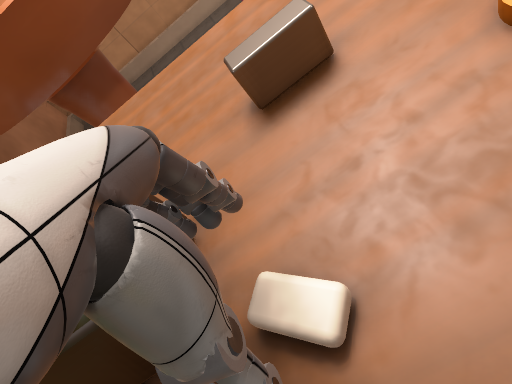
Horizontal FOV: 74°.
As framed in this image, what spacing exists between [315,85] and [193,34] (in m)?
2.532

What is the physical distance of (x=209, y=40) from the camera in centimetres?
53.5

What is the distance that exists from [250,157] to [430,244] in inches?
7.47

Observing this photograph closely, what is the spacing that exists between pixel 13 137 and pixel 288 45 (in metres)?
2.335

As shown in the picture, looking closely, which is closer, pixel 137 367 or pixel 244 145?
pixel 137 367

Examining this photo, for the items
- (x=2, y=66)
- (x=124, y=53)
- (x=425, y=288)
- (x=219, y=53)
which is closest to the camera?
(x=425, y=288)

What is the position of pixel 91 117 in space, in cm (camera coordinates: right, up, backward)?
(-66.3, 30.0, -137.6)

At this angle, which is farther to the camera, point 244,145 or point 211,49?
point 211,49

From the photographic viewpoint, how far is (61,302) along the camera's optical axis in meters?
0.062

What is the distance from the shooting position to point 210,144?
0.399m

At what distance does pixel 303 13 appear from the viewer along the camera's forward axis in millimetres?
323

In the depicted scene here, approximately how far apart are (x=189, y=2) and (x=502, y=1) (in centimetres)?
268.4

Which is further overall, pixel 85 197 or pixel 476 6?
pixel 476 6

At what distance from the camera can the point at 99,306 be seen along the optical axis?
0.264 ft

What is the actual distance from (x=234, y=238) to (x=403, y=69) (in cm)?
21.3

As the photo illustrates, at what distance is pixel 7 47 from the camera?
0.918 metres

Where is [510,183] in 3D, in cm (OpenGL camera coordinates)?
(15.9, 0.5, -21.3)

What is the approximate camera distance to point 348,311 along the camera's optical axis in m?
0.218

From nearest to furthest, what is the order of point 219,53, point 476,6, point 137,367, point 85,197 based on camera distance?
1. point 85,197
2. point 137,367
3. point 476,6
4. point 219,53

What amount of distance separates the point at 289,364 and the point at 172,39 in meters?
2.801

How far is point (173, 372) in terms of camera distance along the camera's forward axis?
0.098 meters

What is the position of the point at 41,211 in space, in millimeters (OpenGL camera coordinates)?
(-42, -4, -66)

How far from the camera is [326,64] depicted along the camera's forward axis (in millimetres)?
361
